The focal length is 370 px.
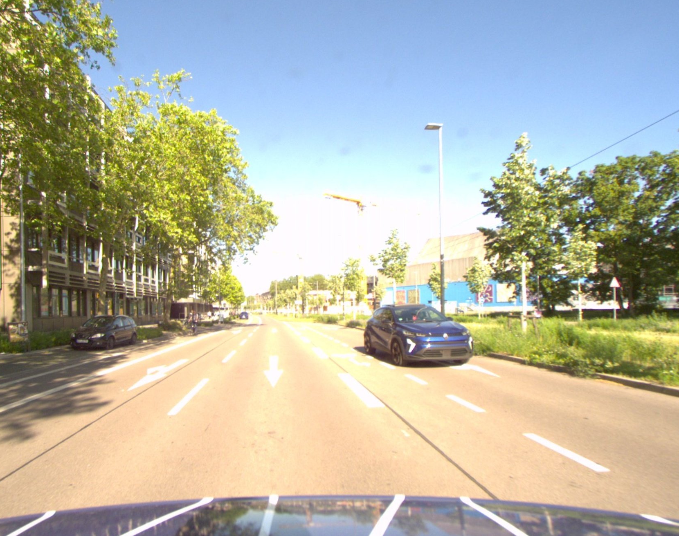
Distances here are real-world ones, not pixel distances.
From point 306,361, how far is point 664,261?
4185cm

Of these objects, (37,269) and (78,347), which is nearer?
(78,347)

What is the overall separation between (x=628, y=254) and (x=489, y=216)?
33487 millimetres

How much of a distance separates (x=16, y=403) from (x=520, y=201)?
1335 cm

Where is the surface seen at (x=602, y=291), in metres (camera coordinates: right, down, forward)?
(26.62, 2.82, 44.62)

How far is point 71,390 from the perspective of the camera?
7169mm

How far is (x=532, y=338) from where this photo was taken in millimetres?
11766

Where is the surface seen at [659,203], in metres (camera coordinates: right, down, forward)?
(27.60, -5.28, 39.75)

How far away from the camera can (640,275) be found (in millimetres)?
43124

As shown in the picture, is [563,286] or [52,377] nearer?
[52,377]

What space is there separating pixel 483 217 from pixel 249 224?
64.9 ft

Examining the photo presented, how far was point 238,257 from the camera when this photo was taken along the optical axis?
105 ft

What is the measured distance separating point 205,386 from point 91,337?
10.1 meters

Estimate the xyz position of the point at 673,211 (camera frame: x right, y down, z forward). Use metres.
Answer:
(30.48, -4.81, 42.28)

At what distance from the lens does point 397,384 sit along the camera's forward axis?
26.2 feet

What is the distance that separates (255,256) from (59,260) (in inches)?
564

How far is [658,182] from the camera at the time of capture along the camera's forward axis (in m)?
42.6

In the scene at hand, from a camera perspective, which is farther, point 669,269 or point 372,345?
point 669,269

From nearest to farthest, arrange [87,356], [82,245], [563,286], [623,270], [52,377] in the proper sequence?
[52,377] < [87,356] < [82,245] < [623,270] < [563,286]

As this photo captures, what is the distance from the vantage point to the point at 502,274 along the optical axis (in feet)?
170

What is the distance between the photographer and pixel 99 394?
688 cm

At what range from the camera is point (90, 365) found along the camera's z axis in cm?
1115

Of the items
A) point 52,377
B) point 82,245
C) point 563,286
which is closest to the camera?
point 52,377
